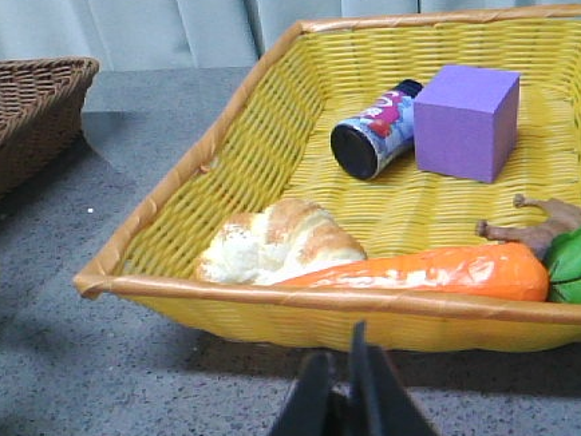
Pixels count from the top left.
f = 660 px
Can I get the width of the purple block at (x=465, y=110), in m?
0.077m.
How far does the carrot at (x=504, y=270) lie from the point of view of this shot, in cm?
29.9cm.
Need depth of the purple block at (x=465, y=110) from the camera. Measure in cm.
44.8cm.
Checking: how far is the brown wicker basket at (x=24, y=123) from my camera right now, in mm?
529mm.
